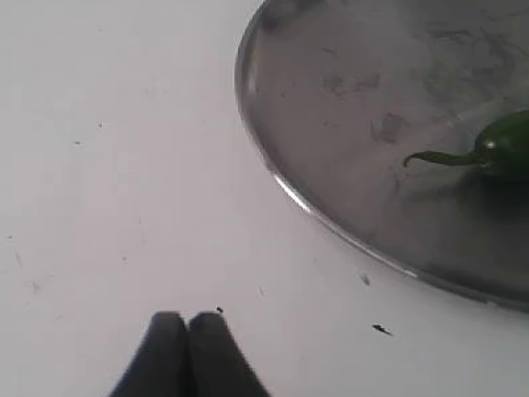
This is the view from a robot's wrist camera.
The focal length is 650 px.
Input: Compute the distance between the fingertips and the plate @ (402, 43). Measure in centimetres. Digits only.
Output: 27.5
